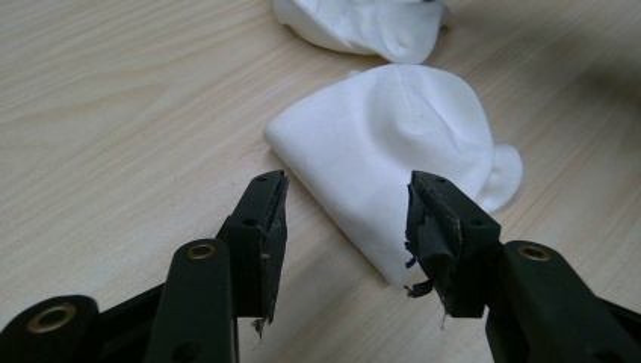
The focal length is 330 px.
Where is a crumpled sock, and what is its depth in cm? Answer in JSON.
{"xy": [363, 26], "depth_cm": 18.4}
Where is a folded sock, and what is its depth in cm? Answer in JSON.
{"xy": [393, 142], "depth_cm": 13.7}
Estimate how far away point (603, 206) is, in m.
0.151
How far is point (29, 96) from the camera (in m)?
0.156
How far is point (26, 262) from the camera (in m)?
0.121
